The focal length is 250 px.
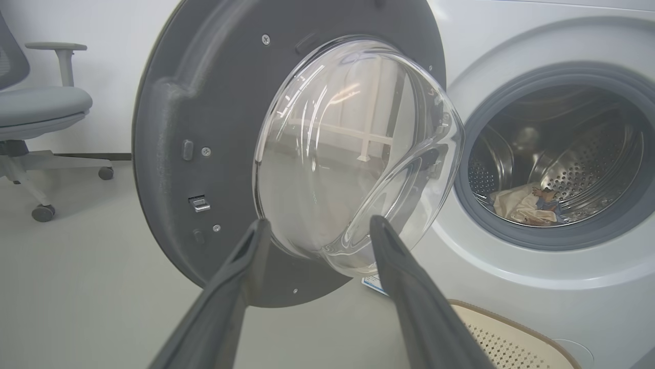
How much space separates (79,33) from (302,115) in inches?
65.66

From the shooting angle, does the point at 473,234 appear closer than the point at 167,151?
No

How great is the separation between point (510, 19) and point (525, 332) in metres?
0.572

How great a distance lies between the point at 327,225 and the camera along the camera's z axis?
267 mm

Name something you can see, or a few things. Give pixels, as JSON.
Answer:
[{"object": "office chair", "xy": [41, 103]}]

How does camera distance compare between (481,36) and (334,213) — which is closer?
(334,213)

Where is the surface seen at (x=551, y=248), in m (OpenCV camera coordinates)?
(0.421, 0.132, 0.451)

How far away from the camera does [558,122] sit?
23.68 inches

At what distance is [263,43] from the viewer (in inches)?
7.62

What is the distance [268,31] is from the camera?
0.192 meters

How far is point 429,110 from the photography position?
316mm

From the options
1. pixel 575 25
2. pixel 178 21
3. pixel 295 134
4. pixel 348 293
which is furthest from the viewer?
pixel 348 293

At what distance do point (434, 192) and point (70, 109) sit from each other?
152.6cm

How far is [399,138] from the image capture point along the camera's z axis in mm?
313

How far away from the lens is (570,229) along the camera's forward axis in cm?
45.5

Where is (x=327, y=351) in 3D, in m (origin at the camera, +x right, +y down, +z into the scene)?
(0.001, 0.380, 0.539)

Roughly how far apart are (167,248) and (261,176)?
10.4 centimetres

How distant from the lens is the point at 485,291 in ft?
1.720
